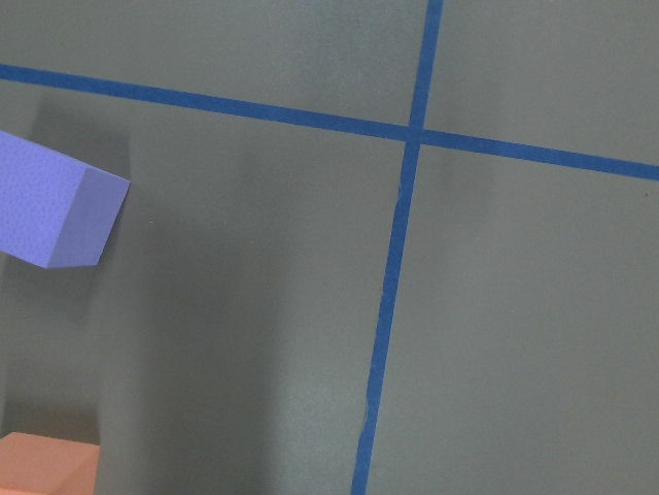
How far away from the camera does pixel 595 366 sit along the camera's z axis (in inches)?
12.96

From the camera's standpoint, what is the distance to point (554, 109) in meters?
0.326

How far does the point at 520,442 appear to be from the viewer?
0.329 m

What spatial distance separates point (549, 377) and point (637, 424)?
7.2cm

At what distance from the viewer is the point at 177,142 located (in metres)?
0.322

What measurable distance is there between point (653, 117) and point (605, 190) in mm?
61

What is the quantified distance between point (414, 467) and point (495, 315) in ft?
0.391

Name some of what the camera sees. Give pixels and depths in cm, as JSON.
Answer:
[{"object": "orange block", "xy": [46, 466], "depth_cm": 28.8}, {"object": "purple block", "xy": [53, 217], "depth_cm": 26.1}]

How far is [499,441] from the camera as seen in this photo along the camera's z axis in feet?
1.078

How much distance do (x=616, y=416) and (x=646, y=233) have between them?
0.129m

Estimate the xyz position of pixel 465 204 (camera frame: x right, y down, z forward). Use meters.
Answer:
(0.094, -0.028, 0.326)

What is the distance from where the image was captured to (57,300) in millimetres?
321

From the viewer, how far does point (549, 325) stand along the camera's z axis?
328 millimetres

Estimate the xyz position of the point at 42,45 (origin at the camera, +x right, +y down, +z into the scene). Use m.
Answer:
(-0.194, -0.135, 0.319)

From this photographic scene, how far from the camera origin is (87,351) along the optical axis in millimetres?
322
